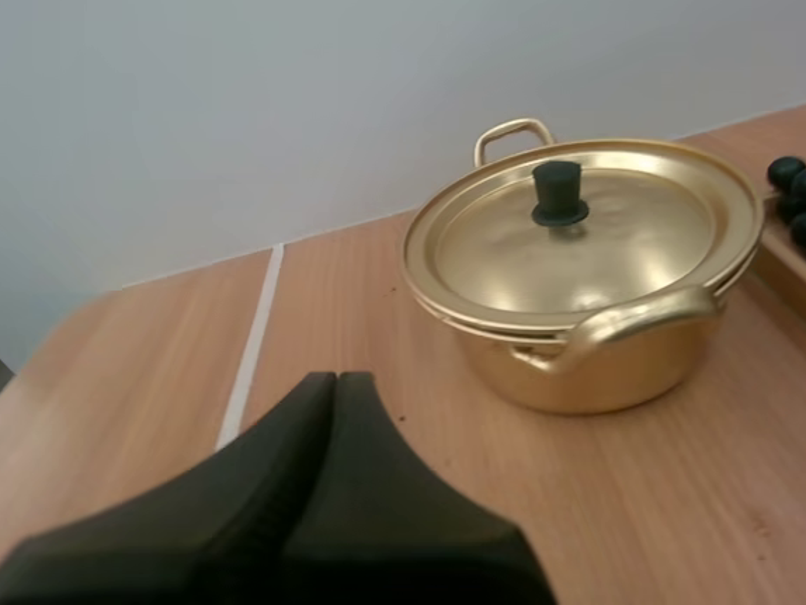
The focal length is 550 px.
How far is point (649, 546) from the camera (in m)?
0.205
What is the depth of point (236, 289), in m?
0.459
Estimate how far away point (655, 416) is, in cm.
25.1
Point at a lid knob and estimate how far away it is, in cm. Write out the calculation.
Pixel: (558, 193)
Edges: (560, 162), (560, 225)
Apparent span = 225 - 162 = 63 px
Actual span ≈ 3.0 cm
Depth = focal length * actual span / apparent span = 550 * 3.0 / 63 = 26.2 cm
